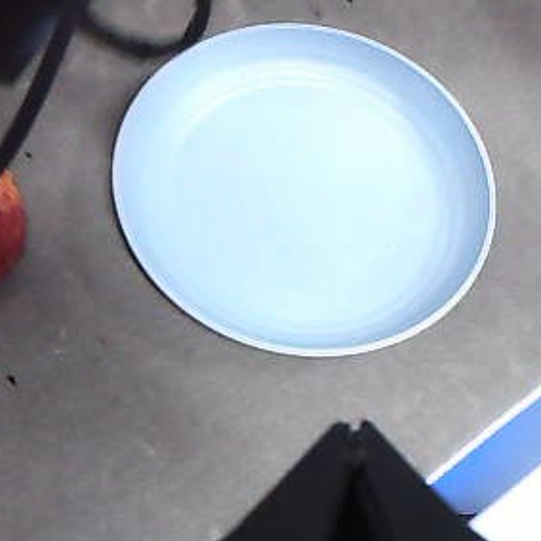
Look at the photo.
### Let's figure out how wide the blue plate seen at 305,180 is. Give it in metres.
0.198 metres

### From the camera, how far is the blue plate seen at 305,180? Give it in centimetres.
46.5 centimetres

